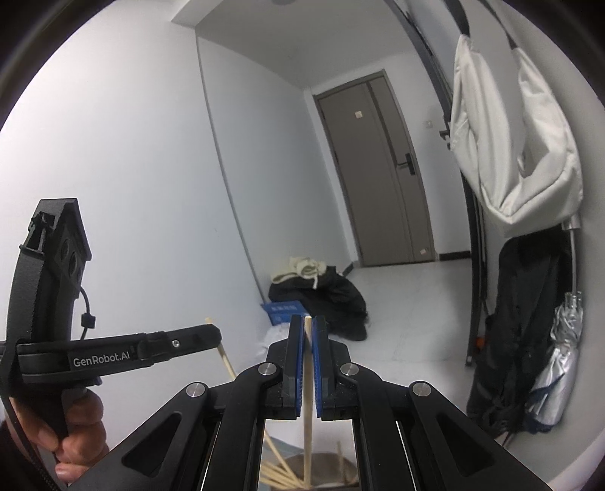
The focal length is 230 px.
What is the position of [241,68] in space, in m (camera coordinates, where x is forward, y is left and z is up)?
(1.345, 0.550, 1.574)

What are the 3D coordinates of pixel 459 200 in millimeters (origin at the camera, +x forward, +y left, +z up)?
(1812, -1426, 580)

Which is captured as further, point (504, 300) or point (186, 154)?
point (186, 154)

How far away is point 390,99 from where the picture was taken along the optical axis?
69.81 inches

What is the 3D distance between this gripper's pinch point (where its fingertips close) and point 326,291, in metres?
1.190

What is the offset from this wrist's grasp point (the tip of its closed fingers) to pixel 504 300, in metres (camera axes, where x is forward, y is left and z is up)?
(0.122, -0.290, -0.022)

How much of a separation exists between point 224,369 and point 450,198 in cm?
227.9

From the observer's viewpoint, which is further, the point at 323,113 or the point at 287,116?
the point at 323,113

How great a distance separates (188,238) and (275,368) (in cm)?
111.4

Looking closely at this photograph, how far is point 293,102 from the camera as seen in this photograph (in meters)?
1.943

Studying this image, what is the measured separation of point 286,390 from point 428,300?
1.704 meters

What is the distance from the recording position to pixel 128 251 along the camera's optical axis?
0.759 metres

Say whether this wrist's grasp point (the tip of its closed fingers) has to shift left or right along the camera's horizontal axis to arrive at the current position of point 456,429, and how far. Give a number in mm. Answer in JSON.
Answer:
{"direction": "right", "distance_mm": 44}

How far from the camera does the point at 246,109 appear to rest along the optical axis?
1404 mm

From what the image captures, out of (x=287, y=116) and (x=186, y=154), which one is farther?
(x=287, y=116)

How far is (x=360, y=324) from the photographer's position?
1.313 meters

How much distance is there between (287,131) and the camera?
71.74 inches

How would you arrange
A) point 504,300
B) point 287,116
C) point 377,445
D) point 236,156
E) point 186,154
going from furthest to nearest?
point 287,116 > point 236,156 > point 186,154 > point 504,300 > point 377,445

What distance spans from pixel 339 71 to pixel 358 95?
0.365m

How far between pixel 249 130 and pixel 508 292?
5.540ft

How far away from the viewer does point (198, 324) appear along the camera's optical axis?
3.344 feet

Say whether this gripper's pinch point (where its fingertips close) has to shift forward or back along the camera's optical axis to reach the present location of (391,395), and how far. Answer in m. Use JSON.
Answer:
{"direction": "back", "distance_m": 0.060}

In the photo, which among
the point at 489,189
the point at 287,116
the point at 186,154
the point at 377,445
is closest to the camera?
the point at 377,445

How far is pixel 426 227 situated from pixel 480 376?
2076 millimetres

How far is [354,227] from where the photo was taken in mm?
2516

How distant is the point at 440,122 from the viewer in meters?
1.624

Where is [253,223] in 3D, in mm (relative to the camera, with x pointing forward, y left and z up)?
(1410, 343, 236)
